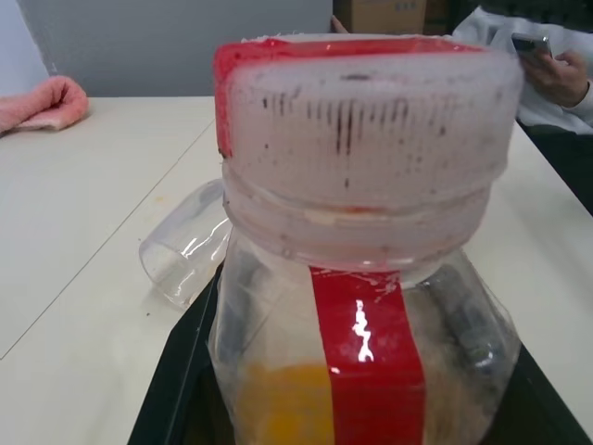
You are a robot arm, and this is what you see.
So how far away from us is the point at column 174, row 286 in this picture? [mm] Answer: 249 millimetres.
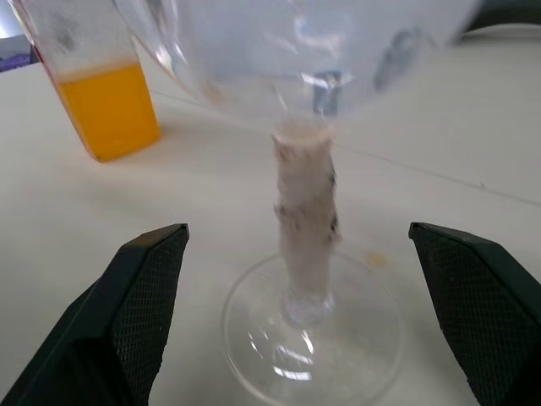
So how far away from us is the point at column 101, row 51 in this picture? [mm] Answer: 226 millimetres.
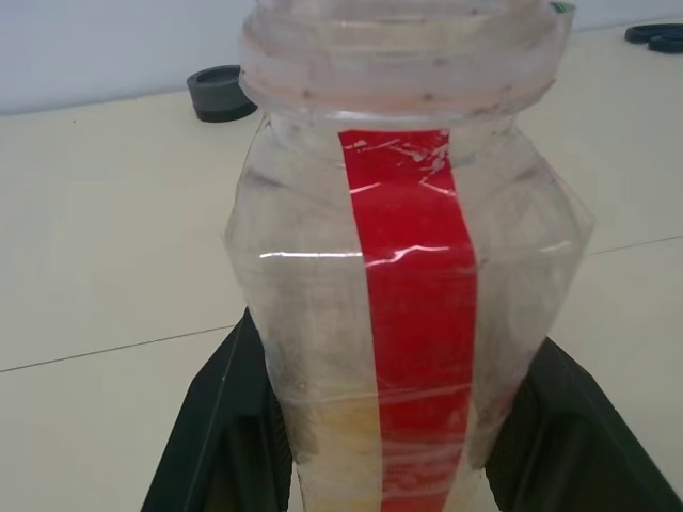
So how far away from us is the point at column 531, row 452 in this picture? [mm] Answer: 64 millimetres.
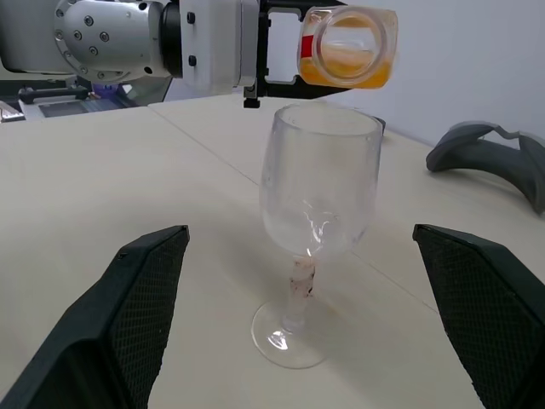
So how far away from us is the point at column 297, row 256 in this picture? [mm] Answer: 204 millimetres.
